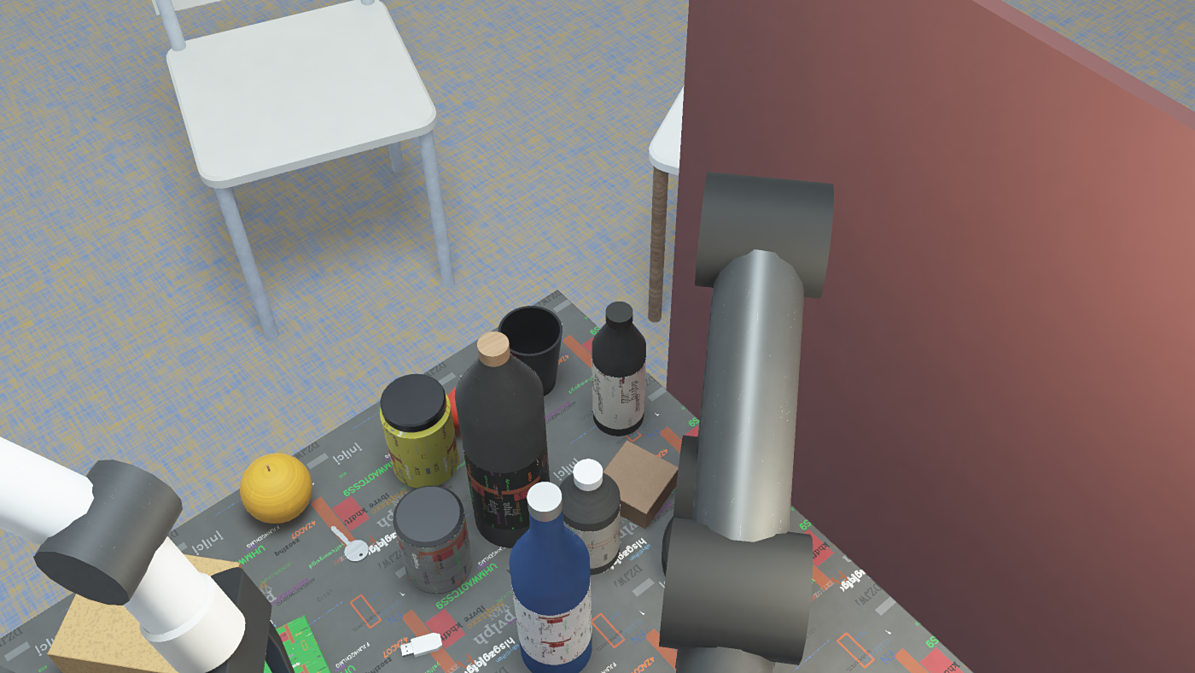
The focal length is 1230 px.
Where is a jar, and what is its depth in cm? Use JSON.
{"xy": [419, 430], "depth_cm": 133.5}
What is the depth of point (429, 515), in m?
1.276
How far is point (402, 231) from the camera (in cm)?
272.0
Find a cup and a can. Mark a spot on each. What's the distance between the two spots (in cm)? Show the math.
Cup: at (534, 338), depth ≈ 150.3 cm
Can: at (433, 539), depth ≈ 125.9 cm
Difference in the image plane ≈ 22.4 cm
Depth difference = 150.3 − 125.9 = 24.4 cm
Straight-line distance = √(difference in the image plane² + depth difference²) = √(22.4² + 24.4²) = 33.1 cm
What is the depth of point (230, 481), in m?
2.316
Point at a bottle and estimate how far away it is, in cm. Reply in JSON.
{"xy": [593, 512], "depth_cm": 126.5}
